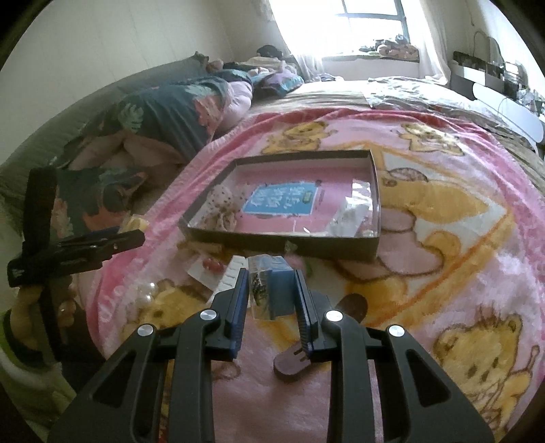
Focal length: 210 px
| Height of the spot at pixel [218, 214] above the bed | 22 millimeters. |
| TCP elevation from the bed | 103 millimeters. |
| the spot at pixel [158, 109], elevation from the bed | 216 millimeters. |
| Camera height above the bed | 214 millimeters. |
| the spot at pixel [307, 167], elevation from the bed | 0 millimeters. |
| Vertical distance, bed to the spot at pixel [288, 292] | 111 millimeters. |
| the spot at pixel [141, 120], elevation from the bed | 213 millimeters. |
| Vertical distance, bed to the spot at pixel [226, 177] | 15 millimeters. |
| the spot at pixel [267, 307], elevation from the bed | 110 millimeters. |
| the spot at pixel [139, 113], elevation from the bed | 234 millimeters. |
